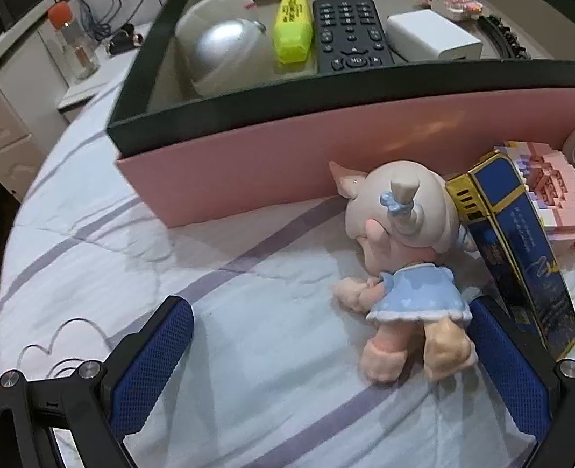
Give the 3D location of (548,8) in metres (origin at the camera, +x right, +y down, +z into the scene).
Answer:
(0.197, -0.171, 0.149)

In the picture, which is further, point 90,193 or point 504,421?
point 90,193

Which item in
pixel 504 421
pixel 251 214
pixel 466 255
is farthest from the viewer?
pixel 251 214

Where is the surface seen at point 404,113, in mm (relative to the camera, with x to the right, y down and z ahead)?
(40, -41, 104)

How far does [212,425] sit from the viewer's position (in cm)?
10.0

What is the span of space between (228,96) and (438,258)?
0.09 meters

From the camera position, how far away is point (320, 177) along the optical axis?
128 mm

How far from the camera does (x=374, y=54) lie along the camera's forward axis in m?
0.16

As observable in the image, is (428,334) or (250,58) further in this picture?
(250,58)

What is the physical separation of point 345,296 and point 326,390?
1.31 inches

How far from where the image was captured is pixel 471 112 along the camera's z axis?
0.341 ft

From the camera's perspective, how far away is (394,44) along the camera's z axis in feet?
0.57

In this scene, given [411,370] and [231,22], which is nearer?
[411,370]

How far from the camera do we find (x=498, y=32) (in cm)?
16.8

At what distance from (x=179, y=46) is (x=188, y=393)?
0.571ft

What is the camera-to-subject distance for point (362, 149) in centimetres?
11.6

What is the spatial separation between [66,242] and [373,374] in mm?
155

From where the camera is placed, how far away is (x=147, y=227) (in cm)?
14.4

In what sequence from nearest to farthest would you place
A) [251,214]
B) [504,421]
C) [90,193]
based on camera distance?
[504,421] → [251,214] → [90,193]

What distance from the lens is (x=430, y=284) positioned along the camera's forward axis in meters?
0.09

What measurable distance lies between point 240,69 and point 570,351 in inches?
7.55

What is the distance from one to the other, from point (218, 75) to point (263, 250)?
0.284ft

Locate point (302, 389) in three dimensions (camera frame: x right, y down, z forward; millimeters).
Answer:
(4, 52, 103)
